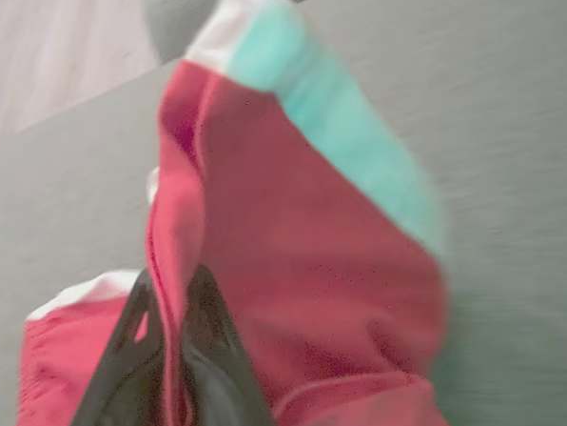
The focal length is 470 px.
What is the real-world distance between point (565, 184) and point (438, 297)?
0.065m

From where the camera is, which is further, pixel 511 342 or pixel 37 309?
pixel 37 309

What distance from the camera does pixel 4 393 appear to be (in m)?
0.260

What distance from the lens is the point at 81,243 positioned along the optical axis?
28.3 cm

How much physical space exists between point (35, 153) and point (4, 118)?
1.053m

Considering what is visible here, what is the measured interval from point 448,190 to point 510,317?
5.3 centimetres

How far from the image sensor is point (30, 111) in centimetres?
116.2

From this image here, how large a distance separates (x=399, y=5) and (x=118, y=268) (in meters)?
0.203

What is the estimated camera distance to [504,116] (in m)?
0.208

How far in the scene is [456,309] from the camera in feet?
0.599

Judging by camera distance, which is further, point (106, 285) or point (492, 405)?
point (106, 285)

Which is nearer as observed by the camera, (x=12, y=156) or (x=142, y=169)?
(x=142, y=169)

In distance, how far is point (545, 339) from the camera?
170mm

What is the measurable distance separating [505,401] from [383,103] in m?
0.132

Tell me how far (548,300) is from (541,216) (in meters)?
0.030

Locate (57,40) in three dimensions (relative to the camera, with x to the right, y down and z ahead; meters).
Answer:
(-0.622, -0.488, 1.234)

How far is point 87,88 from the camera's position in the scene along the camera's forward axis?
1075 millimetres

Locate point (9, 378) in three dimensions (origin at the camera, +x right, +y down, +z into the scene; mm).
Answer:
(-171, 105, 262)

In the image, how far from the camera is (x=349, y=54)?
259mm

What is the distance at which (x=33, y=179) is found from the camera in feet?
1.144

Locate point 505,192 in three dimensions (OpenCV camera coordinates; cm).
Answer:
(7.9, -0.7, 19.4)

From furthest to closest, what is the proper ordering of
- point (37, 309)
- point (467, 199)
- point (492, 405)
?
point (37, 309)
point (467, 199)
point (492, 405)

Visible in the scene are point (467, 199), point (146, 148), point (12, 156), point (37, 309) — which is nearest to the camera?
point (467, 199)
